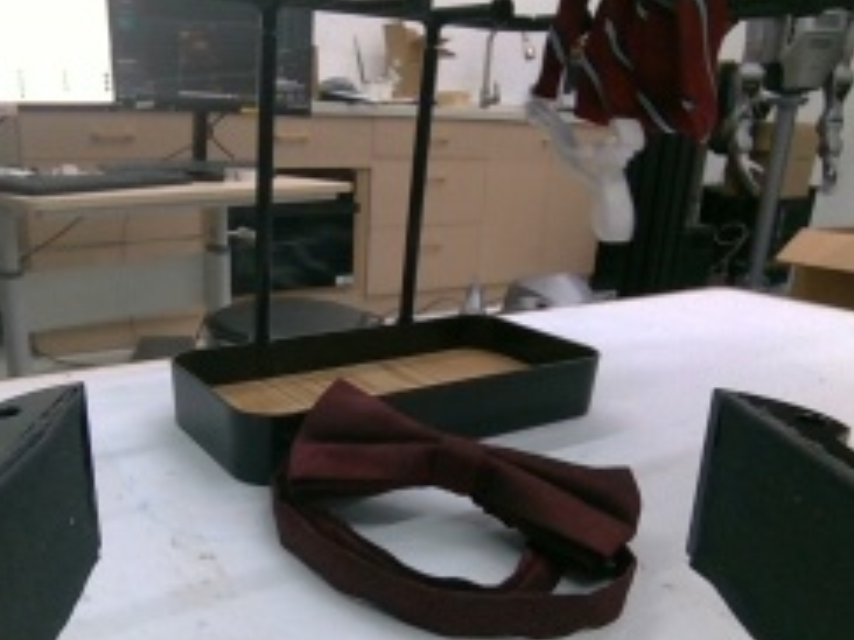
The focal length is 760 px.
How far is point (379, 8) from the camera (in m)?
0.334
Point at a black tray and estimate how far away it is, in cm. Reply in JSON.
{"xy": [495, 382], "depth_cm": 33.9}
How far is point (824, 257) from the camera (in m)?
1.734
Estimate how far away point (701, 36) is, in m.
0.294
